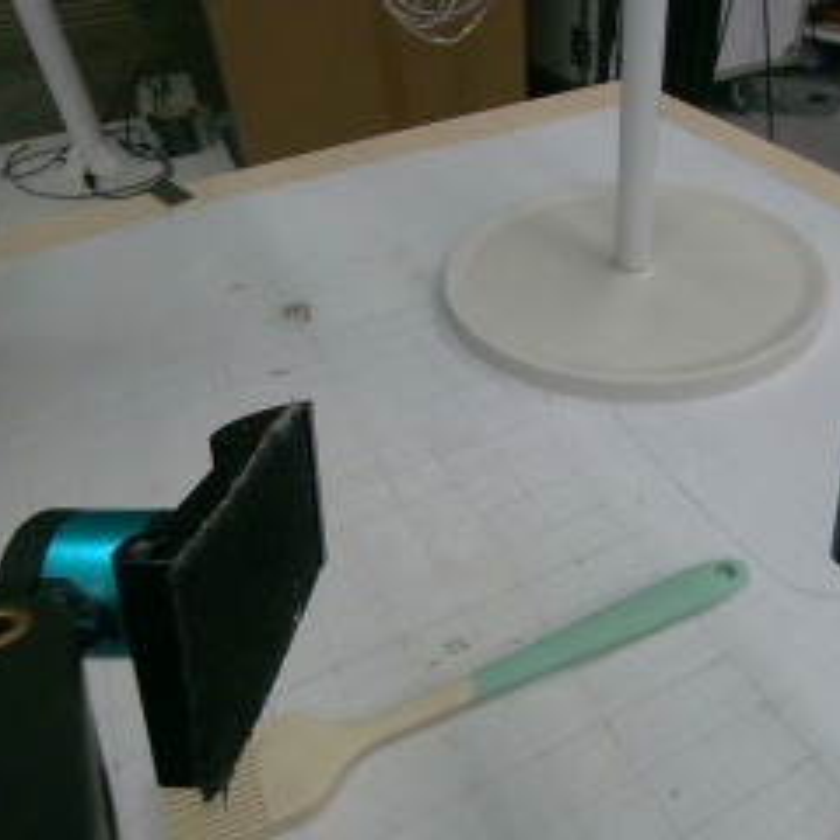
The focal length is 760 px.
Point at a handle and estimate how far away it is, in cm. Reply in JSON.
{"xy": [673, 600], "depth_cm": 26.2}
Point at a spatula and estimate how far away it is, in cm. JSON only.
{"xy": [302, 754], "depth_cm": 22.9}
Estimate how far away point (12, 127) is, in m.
2.301
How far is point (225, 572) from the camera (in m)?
0.075
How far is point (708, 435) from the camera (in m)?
0.331
